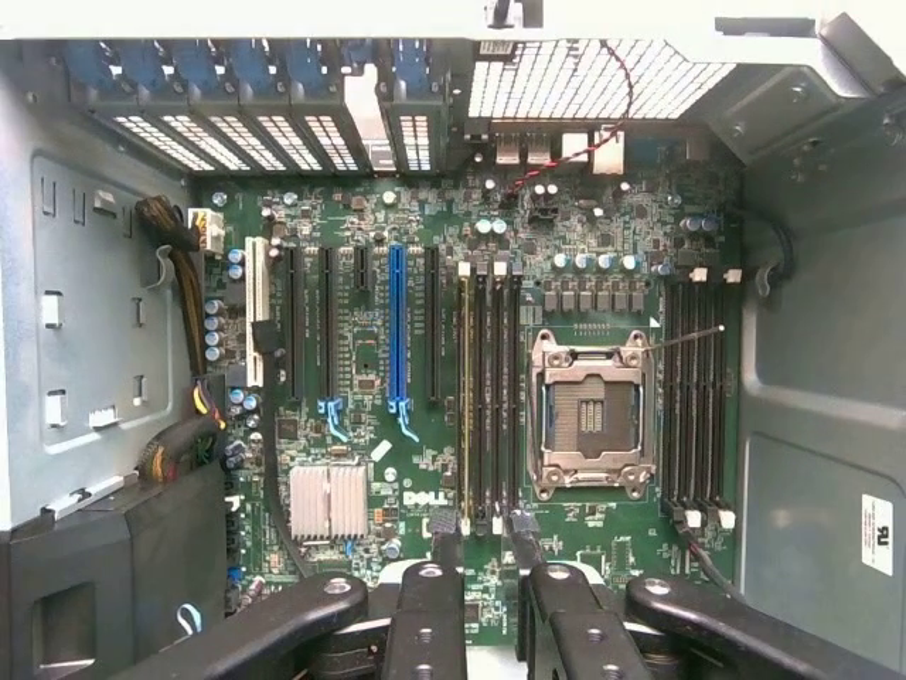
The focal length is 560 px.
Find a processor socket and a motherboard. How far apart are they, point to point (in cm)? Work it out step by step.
Processor socket: pixel (589, 393), depth ≈ 33.4 cm
Motherboard: pixel (476, 369), depth ≈ 33.2 cm
Offset across the image ≈ 6.9 cm
Depth offset = 33.4 - 33.2 = 0.2 cm
Total distance = sqrt(offset across the image^2 + depth offset^2) = sqrt(6.9^2 + 0.2^2) = 6.9 cm
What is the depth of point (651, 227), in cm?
33.4
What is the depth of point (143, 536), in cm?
22.8
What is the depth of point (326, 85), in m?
0.220
